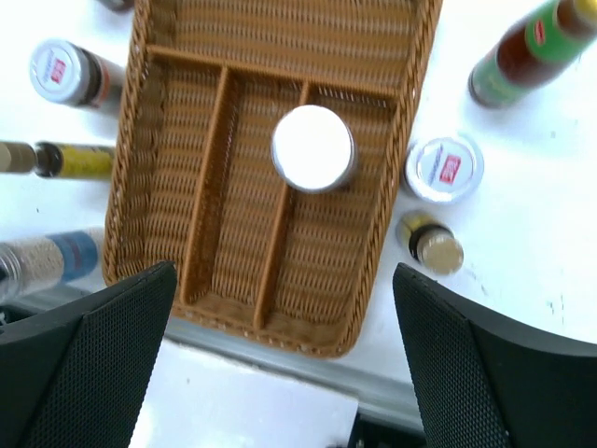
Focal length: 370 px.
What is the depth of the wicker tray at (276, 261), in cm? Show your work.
True size ≈ 29.3 cm
Opposite edges: (121, 118), (397, 183)
Size in the image = √((397 − 121)² + (183 − 118)²) = 284 px
Depth = focal length × true size ÷ size in the image = 370 × 29.3 ÷ 284 = 38.2 cm
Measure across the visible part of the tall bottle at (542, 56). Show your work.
True size ≈ 4.9 cm
Opposite edges: (512, 26), (559, 73)
Size in the image = √((559 − 512)² + (73 − 26)²) = 66 px
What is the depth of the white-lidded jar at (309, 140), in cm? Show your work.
True size ≈ 6.1 cm
Opposite edges: (298, 106), (326, 191)
Size in the image = √((326 − 298)² + (191 − 106)²) = 89 px
Depth = focal length × true size ÷ size in the image = 370 × 6.1 ÷ 89 = 25.4 cm
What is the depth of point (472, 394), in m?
0.082
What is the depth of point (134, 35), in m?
0.370
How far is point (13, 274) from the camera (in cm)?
33.6
